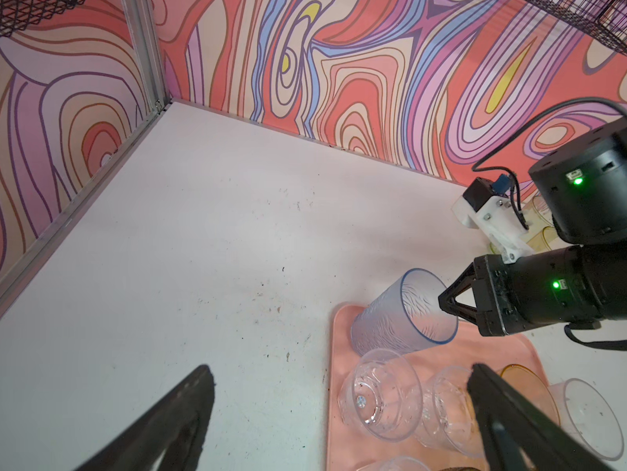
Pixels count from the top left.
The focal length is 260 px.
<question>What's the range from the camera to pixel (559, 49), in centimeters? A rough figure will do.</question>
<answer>49 centimeters</answer>
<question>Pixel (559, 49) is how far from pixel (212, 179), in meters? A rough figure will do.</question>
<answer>0.74 meters</answer>
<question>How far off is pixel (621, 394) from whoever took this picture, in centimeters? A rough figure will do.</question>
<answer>44 centimeters</answer>
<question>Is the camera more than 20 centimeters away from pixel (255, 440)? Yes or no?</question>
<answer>yes</answer>
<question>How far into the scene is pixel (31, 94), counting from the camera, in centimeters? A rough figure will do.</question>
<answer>38 centimeters</answer>
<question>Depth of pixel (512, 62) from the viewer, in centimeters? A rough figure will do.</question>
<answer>51 centimeters</answer>
